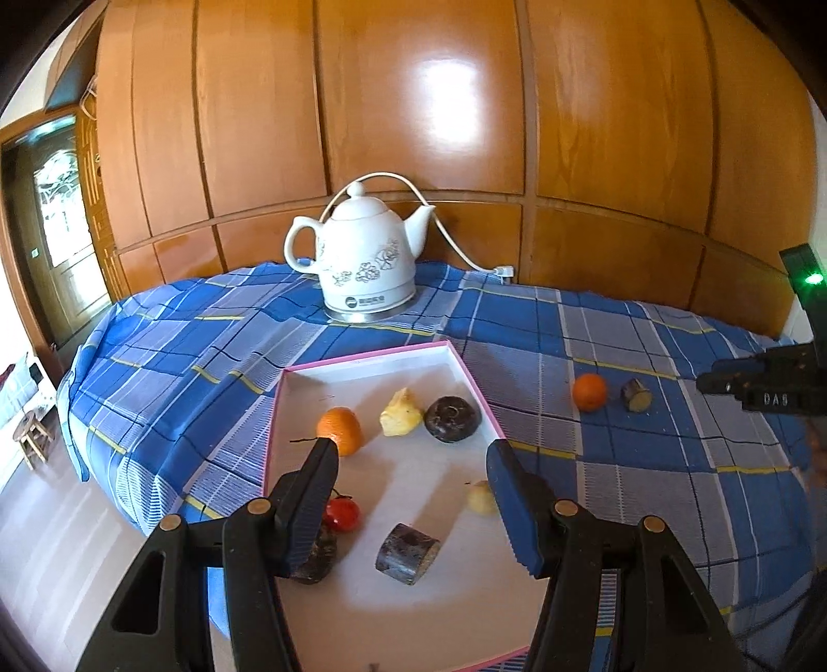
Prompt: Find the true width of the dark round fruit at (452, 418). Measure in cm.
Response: about 4.2 centimeters

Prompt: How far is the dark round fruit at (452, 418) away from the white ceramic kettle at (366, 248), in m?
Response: about 0.264 meters

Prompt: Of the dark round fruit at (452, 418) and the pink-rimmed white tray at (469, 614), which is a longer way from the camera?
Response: the dark round fruit

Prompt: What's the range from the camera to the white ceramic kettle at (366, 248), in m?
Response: about 0.407 meters

